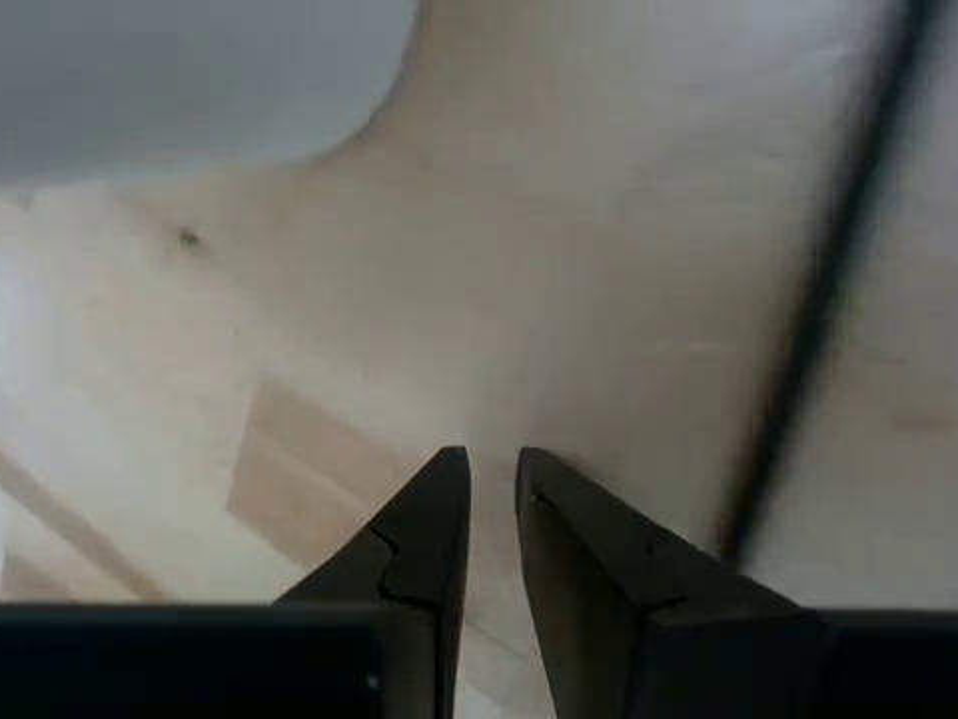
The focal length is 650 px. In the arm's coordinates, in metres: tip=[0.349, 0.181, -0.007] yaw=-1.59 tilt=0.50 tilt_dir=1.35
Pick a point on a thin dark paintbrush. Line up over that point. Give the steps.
Thin dark paintbrush: pixel (833, 280)
Where the gripper would land: (510, 459)
Gap right in the picture ≈ 0.045 m
Gap up in the picture ≈ 0.035 m
Picture right, in the arm's axes = (cos(yaw), sin(yaw)) = (cos(-1.59), sin(-1.59)) = (-0.019, -1.000)
Picture up, in the arm's axes = (-sin(yaw), cos(yaw)) = (1.000, -0.019)
Move = gap right × picture right + gap up × picture up = 0.045 × (-0.019, -1.000) + 0.035 × (1.000, -0.019) = (0.034, -0.046) m
Goal = tip + move = (0.349, 0.181) + (0.034, -0.046) = (0.383, 0.135) m
Length of the move = √(0.034² + (-0.046)²) = 0.057 m
Already lined up (within 0.02 m)? 0.057 ≥ 0.02, so no
